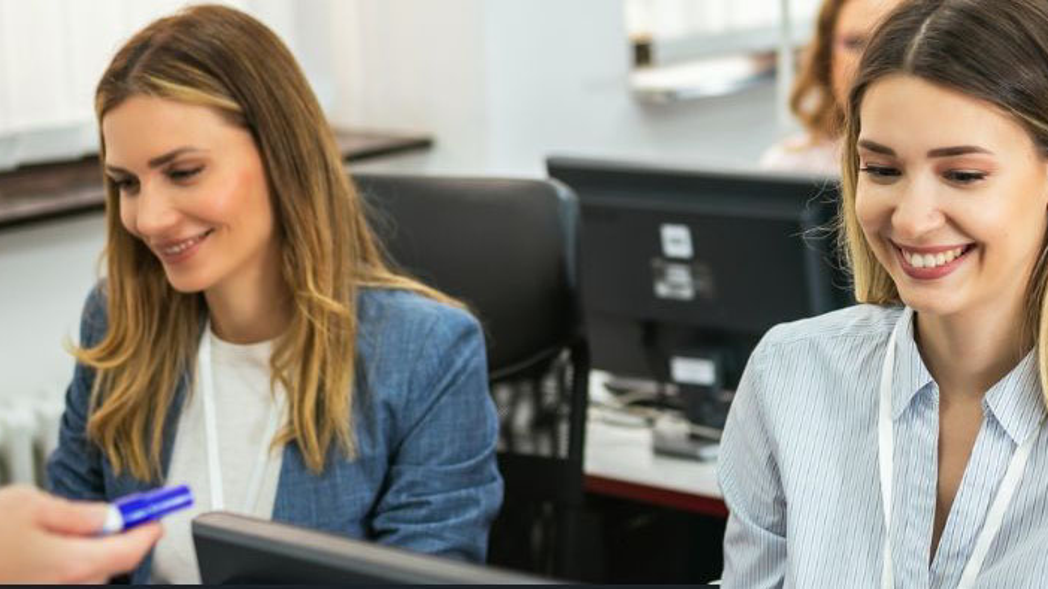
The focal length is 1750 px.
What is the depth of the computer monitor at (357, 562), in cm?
100.9
